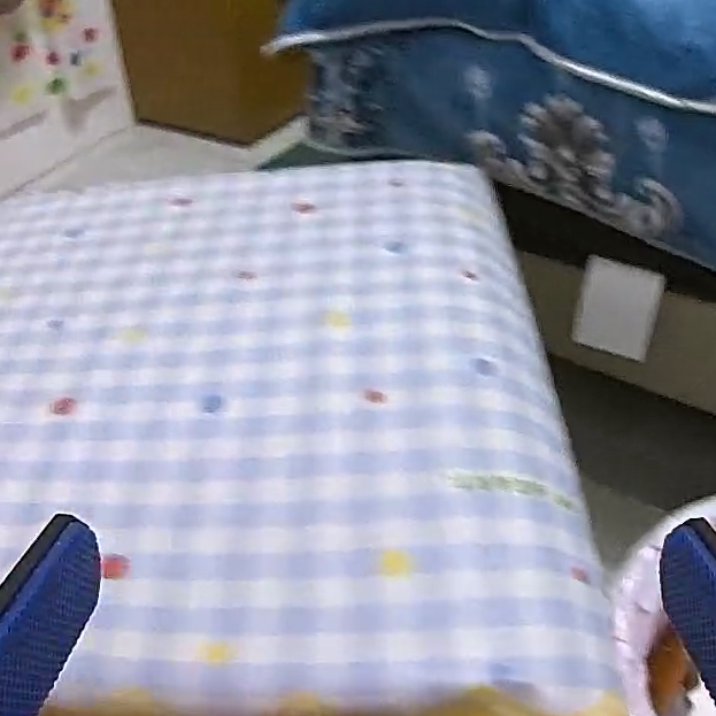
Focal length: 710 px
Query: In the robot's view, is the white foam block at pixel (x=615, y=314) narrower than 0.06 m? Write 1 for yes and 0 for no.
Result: 0
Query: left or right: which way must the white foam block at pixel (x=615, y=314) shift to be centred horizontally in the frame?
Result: Left
